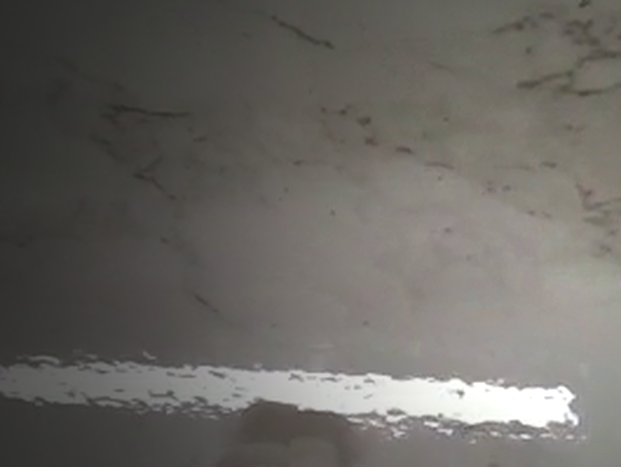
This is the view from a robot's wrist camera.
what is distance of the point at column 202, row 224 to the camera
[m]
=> ~0.149m
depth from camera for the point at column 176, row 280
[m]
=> ~0.153m
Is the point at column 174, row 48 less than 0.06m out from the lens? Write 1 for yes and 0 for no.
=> 0
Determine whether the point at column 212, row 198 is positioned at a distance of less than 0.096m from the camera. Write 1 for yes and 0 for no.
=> 0
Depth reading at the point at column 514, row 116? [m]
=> ~0.137m
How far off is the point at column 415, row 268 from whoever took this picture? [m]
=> ~0.145m
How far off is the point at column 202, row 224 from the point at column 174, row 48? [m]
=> ~0.027m
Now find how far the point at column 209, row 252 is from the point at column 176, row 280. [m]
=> ~0.008m
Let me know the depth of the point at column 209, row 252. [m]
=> ~0.151m
